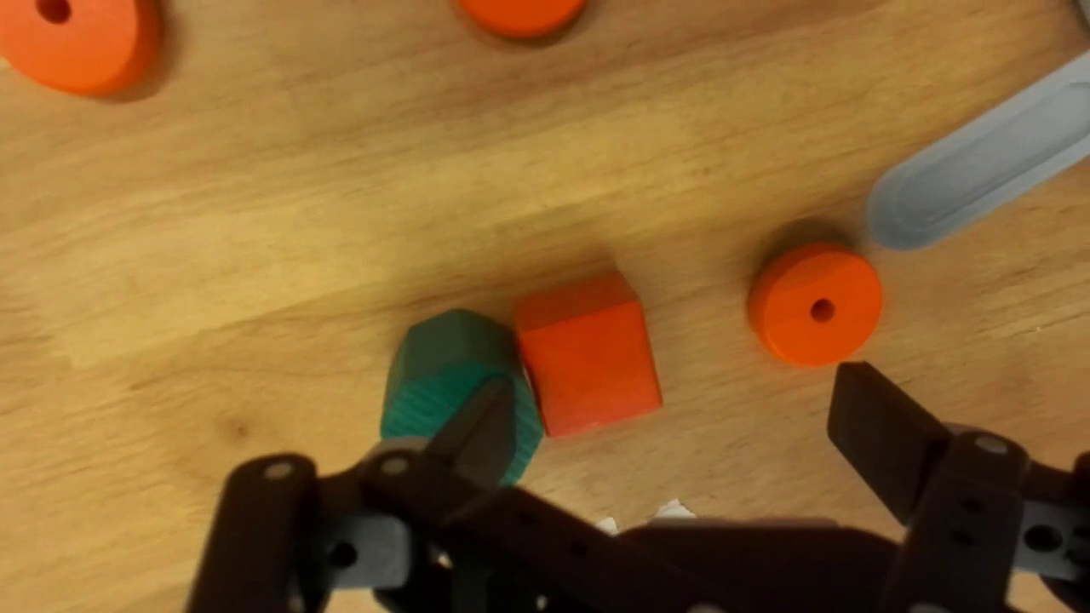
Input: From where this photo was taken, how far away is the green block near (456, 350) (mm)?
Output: 154 millimeters.
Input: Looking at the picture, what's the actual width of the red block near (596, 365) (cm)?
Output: 3.1 centimeters.
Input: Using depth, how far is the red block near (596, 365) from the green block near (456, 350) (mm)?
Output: 35 millimeters.
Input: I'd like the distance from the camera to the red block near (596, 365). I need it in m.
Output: 0.157 meters.
